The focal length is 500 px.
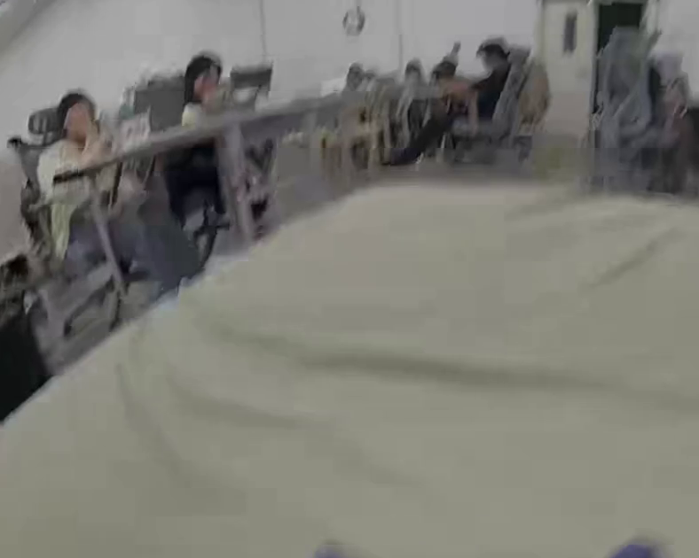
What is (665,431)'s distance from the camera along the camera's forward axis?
13.45 inches

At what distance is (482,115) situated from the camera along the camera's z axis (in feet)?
14.96

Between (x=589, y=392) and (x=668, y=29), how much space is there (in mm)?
6934

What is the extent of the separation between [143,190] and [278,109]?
1.03m

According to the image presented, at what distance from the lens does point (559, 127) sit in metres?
6.47

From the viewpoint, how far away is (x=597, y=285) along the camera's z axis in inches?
24.68

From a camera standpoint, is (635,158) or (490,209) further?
(635,158)

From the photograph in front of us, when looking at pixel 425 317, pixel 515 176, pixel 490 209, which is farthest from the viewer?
pixel 515 176

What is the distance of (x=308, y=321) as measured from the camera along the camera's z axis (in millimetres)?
655

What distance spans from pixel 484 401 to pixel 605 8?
706.5cm

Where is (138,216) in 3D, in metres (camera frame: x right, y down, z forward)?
(-0.947, -0.319, 2.227)

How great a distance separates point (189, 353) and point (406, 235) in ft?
1.50

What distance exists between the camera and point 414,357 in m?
0.52

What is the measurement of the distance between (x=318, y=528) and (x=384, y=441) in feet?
0.33

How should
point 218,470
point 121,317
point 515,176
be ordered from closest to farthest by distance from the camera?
1. point 218,470
2. point 121,317
3. point 515,176

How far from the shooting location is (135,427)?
521 millimetres

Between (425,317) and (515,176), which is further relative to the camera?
(515,176)

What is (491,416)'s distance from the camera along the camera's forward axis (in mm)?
408

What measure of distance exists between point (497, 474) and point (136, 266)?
2240mm

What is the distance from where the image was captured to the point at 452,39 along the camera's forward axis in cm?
684.9

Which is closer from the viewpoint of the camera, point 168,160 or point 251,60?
point 168,160

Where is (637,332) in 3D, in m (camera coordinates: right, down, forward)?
(0.316, 0.049, 0.497)

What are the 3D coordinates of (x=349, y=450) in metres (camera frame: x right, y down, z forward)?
(-0.003, 0.140, 0.407)
